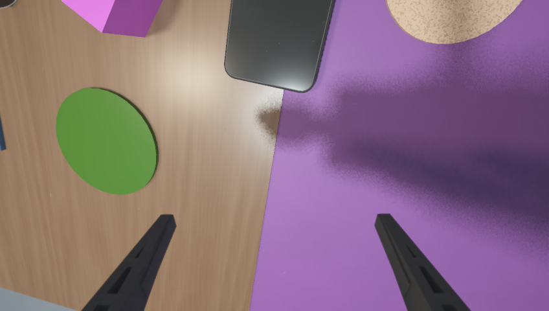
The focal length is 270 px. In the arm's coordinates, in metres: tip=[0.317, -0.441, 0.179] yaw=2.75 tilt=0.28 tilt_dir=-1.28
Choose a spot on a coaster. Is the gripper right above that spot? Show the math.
Coaster: pixel (107, 140)
Going straight down, the gripper lands at: (300, 142)
Offset right in the image: about -0.178 m
Offset up in the image: about -0.006 m
Image right, in the arm's axes = (cos(yaw), sin(yaw)) = (cos(2.75), sin(2.75)) = (-0.924, 0.382)
Image up, in the arm's axes = (-sin(yaw), cos(yaw)) = (-0.382, -0.924)
Move = offset right * image right + offset up * image up = -0.178 * (-0.924, 0.382) + (-0.006) * (-0.382, -0.924) = (0.167, -0.062) m
New position = tip + move = (0.317, -0.441) + (0.167, -0.062) = (0.484, -0.503) m
Length of the move = sqrt(0.167^2 + (-0.062)^2) = 0.178 m
Lined up (within 0.02 m)? 0.178 >= 0.02, so no
